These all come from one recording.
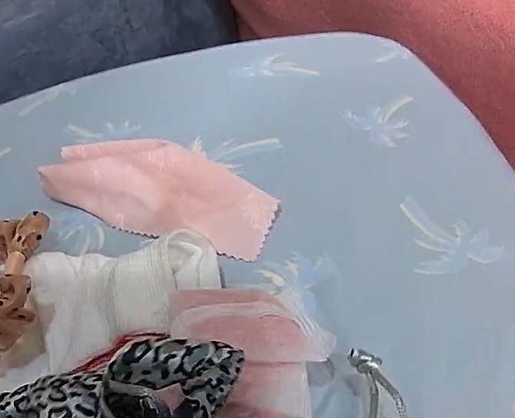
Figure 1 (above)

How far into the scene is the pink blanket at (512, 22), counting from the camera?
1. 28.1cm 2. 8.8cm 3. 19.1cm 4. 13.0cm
1
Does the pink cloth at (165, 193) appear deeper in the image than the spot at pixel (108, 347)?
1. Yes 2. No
1
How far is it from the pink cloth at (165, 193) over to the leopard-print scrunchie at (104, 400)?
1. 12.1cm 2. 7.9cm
1
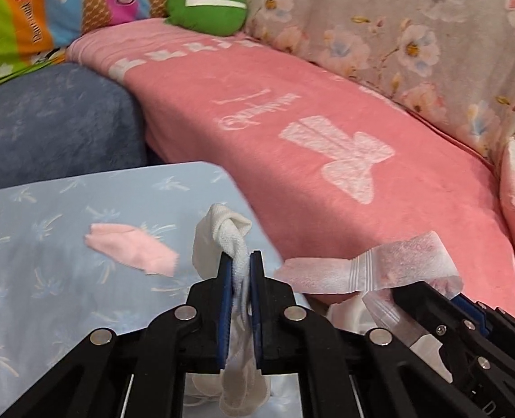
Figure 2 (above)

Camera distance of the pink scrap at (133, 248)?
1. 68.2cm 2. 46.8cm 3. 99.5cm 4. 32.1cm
4
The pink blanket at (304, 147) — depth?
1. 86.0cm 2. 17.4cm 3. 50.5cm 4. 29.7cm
3
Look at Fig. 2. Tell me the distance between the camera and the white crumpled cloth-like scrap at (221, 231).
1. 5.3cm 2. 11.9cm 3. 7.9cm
2
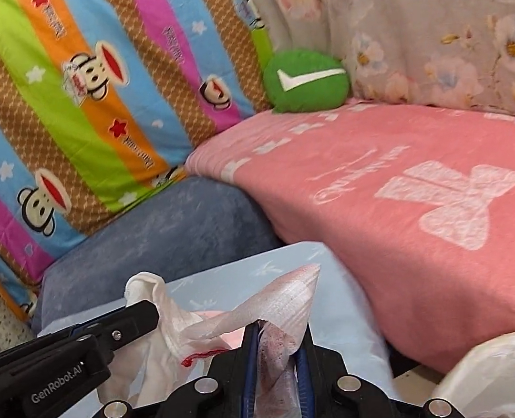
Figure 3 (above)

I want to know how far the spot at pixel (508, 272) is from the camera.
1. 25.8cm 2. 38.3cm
1
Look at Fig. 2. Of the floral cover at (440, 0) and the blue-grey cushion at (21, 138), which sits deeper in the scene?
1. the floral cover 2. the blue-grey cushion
1
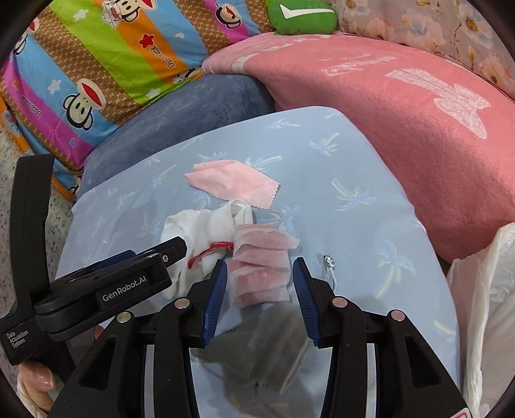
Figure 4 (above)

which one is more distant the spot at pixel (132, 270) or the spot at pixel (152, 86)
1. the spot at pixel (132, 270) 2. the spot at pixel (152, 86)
2
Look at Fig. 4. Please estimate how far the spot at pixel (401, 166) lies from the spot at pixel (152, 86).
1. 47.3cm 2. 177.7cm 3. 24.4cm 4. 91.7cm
4
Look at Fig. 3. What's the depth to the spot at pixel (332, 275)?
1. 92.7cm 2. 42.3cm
2
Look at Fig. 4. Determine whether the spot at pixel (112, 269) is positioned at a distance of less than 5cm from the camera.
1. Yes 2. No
2
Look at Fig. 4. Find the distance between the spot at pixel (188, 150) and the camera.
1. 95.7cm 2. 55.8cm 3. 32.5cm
3
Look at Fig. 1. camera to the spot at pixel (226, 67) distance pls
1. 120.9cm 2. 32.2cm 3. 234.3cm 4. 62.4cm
2
